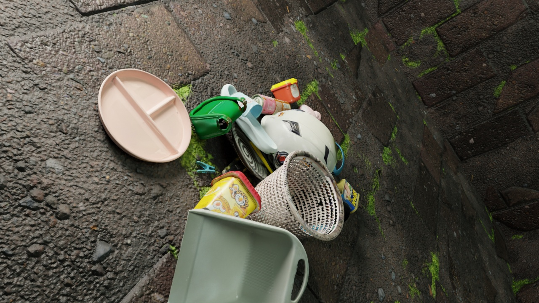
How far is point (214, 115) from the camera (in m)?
0.94
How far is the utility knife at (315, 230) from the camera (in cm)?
119.9
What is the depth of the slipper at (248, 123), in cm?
107.2
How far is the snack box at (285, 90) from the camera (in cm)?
132.9
